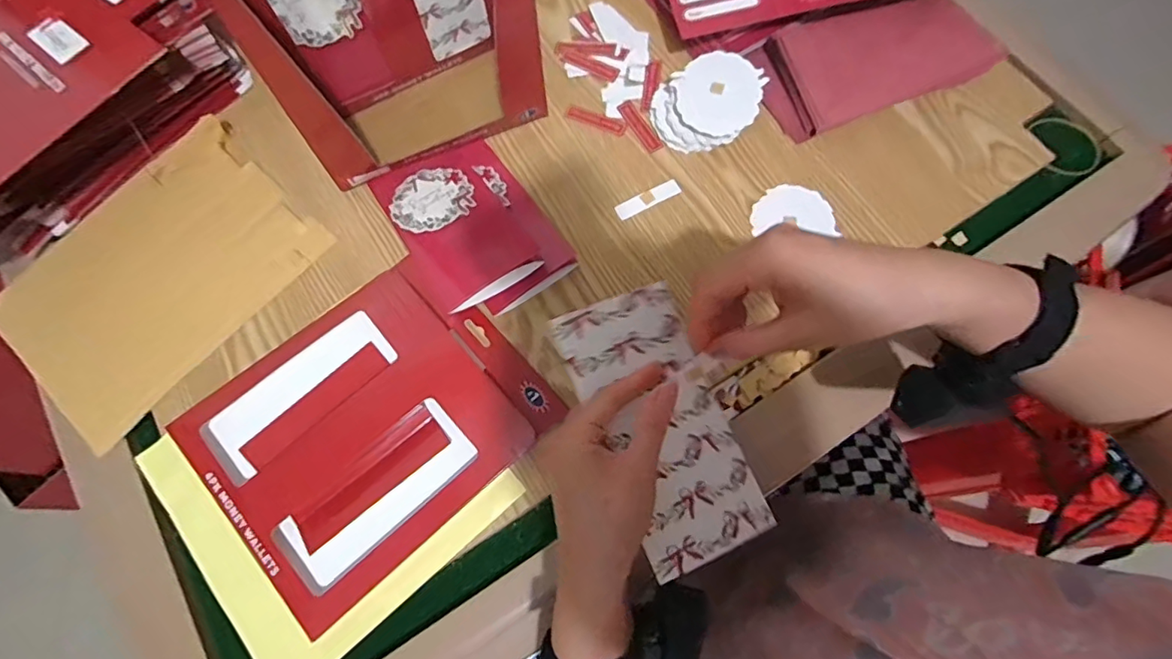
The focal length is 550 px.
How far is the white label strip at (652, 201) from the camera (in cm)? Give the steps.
Opposite edges: (617, 215), (678, 184)
Actual span ≈ 6.0 cm
Span in pixels = √((678 − 617)² + (215 − 184)²) = 68 px
Distance from the camera = focal length × actual span / span in pixels = 550 × 6.0 / 68 = 48.5 cm
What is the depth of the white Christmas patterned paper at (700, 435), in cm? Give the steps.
Opposite edges: (602, 300), (715, 560)
Actual span ≈ 17.7 cm
Span in pixels = √((715 − 602)² + (560 − 300)²) = 283 px
Distance from the camera = focal length × actual span / span in pixels = 550 × 17.7 / 283 = 34.4 cm
